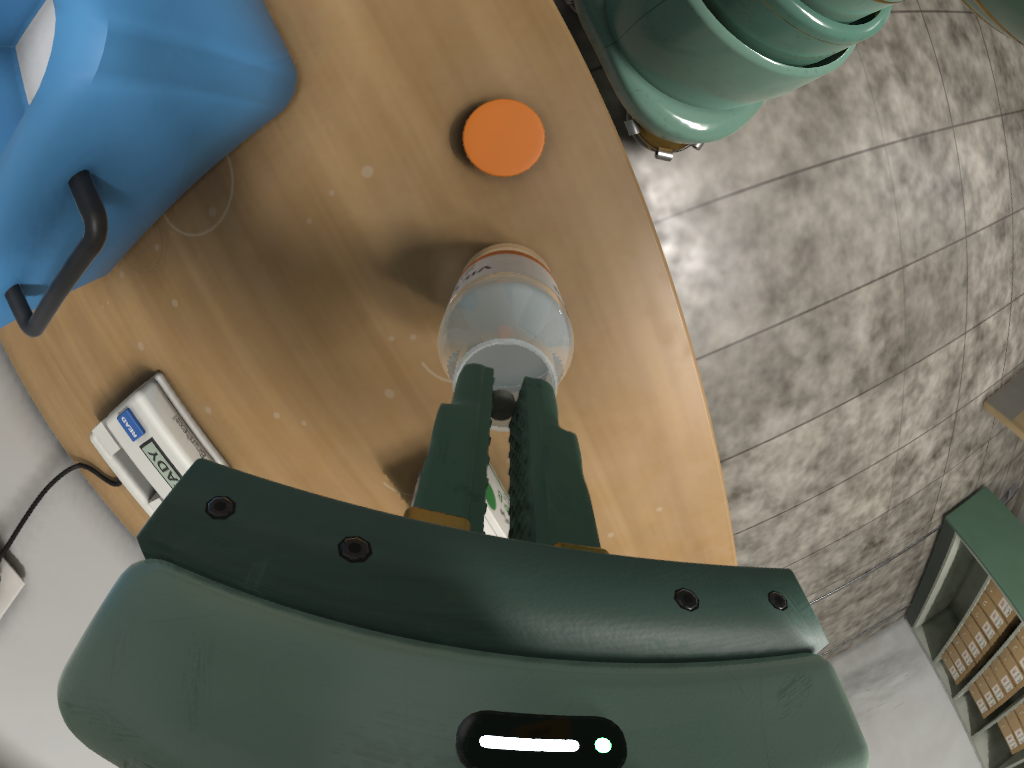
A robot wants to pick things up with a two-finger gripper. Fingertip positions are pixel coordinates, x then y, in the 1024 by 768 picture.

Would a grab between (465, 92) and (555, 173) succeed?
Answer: Yes

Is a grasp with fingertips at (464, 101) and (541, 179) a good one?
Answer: Yes

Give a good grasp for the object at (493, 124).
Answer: [[446, 148], [562, 131]]

